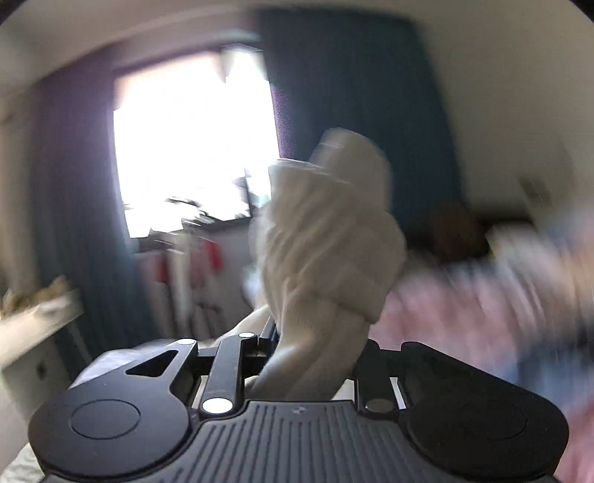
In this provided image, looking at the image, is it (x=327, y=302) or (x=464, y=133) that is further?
(x=464, y=133)

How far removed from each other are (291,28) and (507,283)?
6.417 ft

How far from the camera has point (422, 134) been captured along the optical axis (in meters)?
1.68

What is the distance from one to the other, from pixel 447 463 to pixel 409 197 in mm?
1876

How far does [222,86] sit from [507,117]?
6.262 feet

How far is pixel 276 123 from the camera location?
149.2 cm

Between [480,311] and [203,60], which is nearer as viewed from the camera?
[480,311]

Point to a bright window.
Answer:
(193, 141)

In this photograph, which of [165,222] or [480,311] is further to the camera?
[165,222]

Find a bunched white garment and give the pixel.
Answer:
[327,237]

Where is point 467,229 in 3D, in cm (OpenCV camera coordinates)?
(99.1, -18.7, 142.2)

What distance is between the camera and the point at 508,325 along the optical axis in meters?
0.42

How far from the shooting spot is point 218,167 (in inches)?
68.83

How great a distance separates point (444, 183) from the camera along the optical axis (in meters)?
1.76

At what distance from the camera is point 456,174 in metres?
1.76

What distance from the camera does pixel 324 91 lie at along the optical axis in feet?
5.01

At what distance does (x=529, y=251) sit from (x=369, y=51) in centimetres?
175.1

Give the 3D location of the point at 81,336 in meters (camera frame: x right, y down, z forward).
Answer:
(-1.513, 0.526, 1.449)

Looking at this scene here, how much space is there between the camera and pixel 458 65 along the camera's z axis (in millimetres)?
1326
